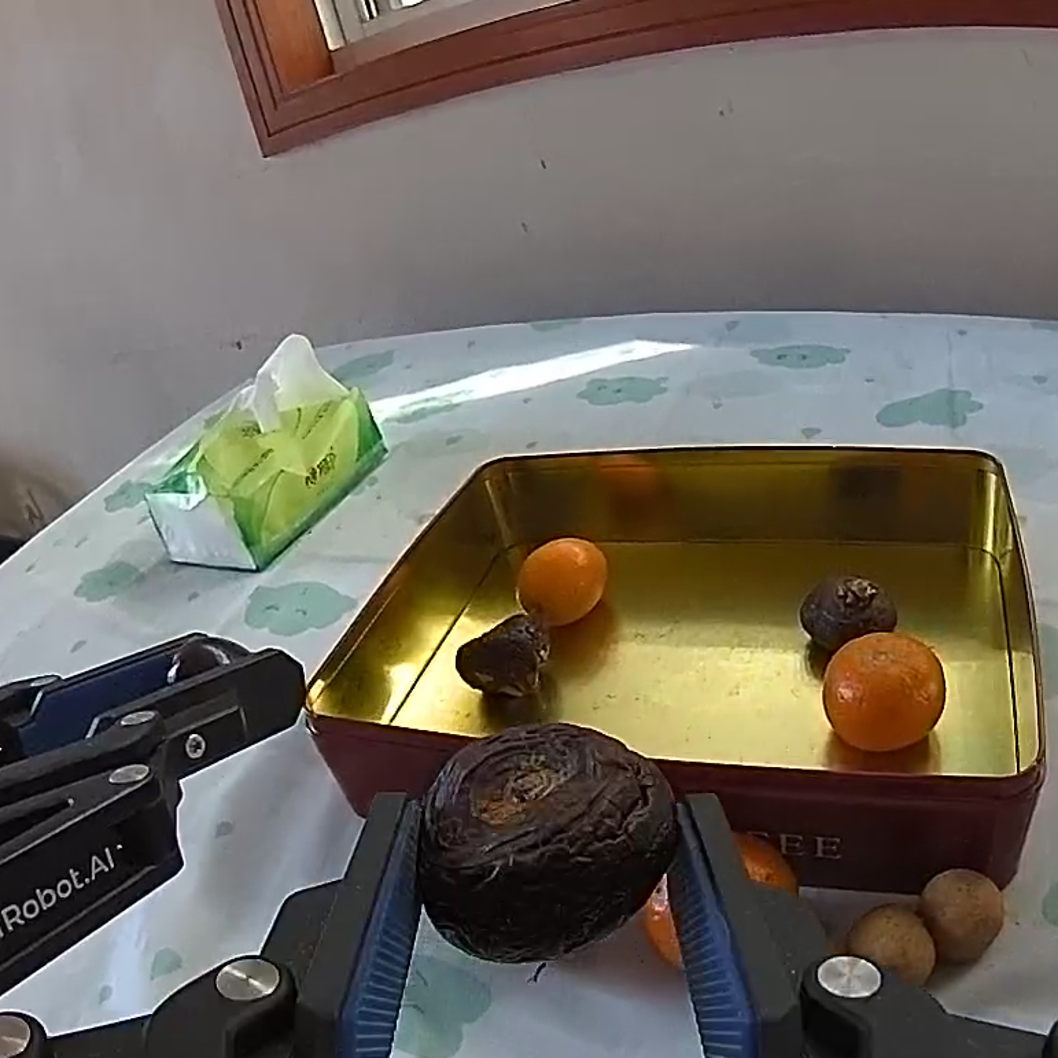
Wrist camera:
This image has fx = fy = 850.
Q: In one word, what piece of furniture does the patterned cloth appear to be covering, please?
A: Table
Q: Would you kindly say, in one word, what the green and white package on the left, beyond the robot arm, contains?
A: Tissues
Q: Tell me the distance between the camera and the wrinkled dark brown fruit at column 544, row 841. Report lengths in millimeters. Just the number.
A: 105
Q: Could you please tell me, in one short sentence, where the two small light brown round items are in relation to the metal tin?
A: They are next to the tin, in front of its right side.
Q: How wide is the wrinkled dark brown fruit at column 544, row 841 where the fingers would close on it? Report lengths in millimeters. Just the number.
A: 35
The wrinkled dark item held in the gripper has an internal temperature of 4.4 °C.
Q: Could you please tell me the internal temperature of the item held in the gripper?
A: 4.4 °C
